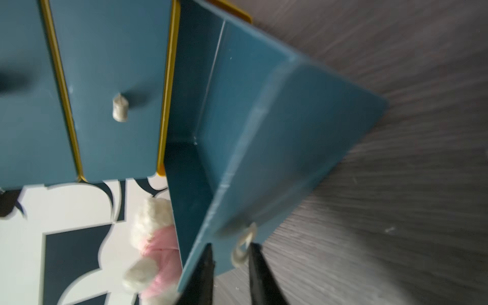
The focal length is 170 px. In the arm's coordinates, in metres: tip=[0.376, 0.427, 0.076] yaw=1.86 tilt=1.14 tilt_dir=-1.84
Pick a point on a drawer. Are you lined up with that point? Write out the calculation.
Drawer: pixel (110, 34)
Going straight down, the gripper lands at: (305, 232)
Gap right in the image ≈ -0.062 m
Gap up in the image ≈ 0.130 m
Image right, in the arm's axes = (cos(yaw), sin(yaw)) = (cos(1.86), sin(1.86)) = (-0.285, 0.958)
Image up, in the arm's axes = (-sin(yaw), cos(yaw)) = (-0.958, -0.285)
Move = gap right × image right + gap up × image up = -0.062 × (-0.285, 0.958) + 0.130 × (-0.958, -0.285) = (-0.107, -0.096) m
Target = tip + move = (0.376, 0.427) + (-0.107, -0.096) = (0.269, 0.331) m
Length of the move = √((-0.107)² + (-0.096)²) = 0.144 m
Lined up (within 0.02 m)? 0.144 ≥ 0.02, so no
